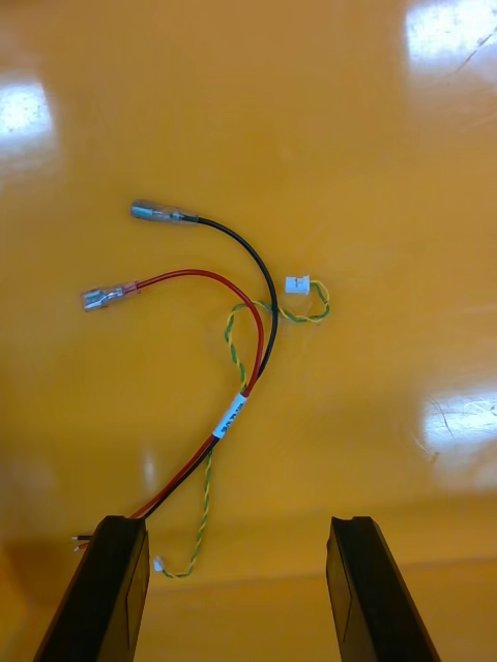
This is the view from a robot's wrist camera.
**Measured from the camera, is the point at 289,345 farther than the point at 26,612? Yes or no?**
No.

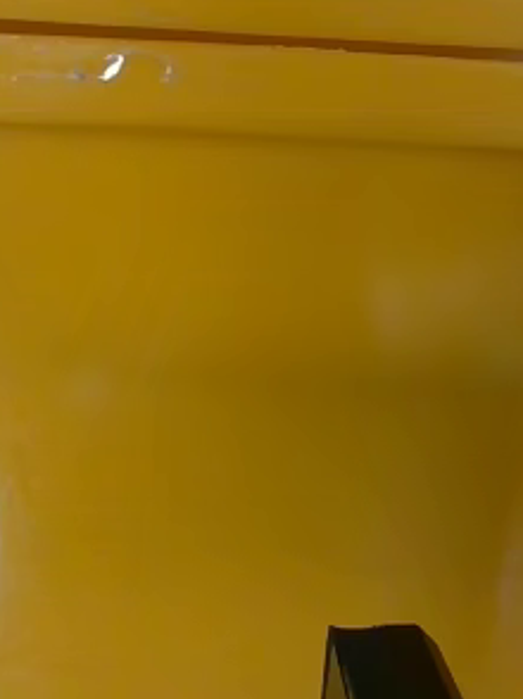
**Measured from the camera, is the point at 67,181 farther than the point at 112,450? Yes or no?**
No.

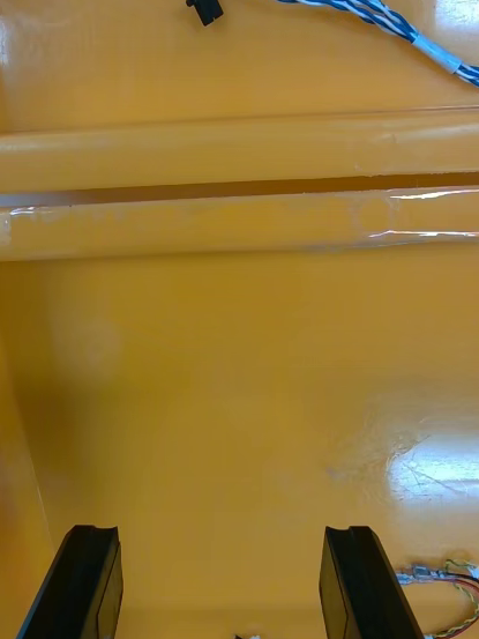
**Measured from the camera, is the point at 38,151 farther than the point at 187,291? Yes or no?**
No.

